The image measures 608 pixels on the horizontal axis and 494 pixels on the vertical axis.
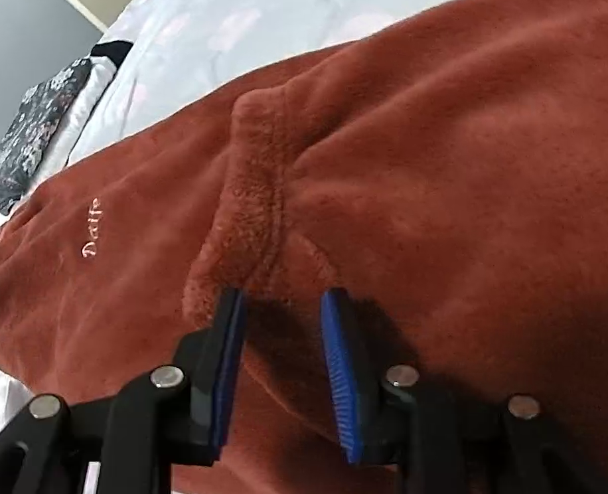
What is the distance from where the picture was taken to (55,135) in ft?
1.671

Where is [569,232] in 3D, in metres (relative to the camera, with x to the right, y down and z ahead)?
(0.079, -0.002, 0.103)

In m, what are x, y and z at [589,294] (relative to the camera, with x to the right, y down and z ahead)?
(0.082, 0.016, 0.096)

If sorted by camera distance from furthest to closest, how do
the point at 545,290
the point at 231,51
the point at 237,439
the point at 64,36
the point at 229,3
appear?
the point at 64,36
the point at 229,3
the point at 231,51
the point at 237,439
the point at 545,290

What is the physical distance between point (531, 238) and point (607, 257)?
0.084 ft

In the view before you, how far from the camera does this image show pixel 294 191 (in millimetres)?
154

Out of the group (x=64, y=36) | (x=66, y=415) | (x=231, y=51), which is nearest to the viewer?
(x=66, y=415)

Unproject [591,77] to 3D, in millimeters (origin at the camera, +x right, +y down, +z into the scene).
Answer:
(108, -58, 113)

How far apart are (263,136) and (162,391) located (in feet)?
0.389

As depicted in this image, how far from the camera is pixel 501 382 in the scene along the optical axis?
0.331 feet

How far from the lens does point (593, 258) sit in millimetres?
97

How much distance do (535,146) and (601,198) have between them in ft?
0.096

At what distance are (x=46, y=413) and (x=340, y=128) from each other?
0.141m

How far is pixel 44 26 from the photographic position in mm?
1285

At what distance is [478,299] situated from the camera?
0.112 metres

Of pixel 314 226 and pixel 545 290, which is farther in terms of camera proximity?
pixel 314 226

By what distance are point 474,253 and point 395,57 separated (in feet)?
0.305

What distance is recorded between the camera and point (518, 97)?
4.95 inches

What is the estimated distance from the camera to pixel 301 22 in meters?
0.325

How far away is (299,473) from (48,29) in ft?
6.164

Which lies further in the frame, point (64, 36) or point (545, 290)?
point (64, 36)

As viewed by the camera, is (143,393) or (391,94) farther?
(391,94)

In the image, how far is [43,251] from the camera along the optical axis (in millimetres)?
269
